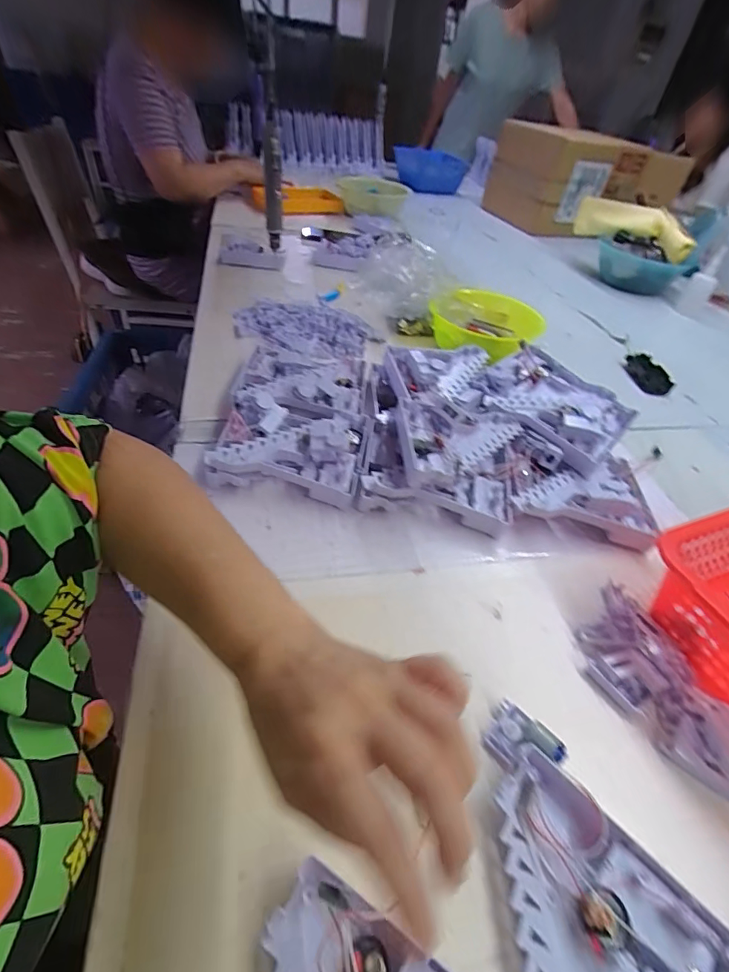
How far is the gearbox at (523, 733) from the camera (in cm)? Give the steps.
Opposite edges: (496, 705), (560, 764)
True size ≈ 6.3 cm
Size in pixels = √((560 - 496)² + (764 - 705)²) = 87 px
Focal length ≈ 440 px
Distance from the camera = focal length × true size / size in pixels = 440 × 6.3 / 87 = 31.9 cm
